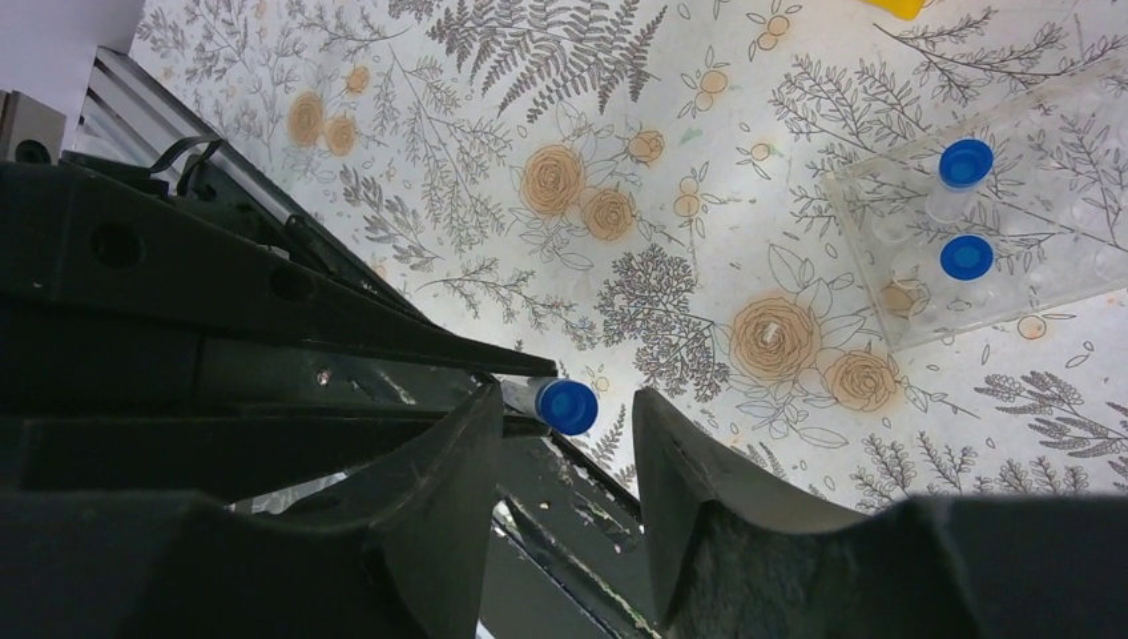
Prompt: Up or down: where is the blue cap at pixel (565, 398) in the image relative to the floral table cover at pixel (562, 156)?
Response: Down

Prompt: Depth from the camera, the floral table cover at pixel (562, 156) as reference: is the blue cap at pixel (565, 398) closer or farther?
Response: Closer

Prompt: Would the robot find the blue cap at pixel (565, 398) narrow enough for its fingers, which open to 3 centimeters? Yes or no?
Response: Yes

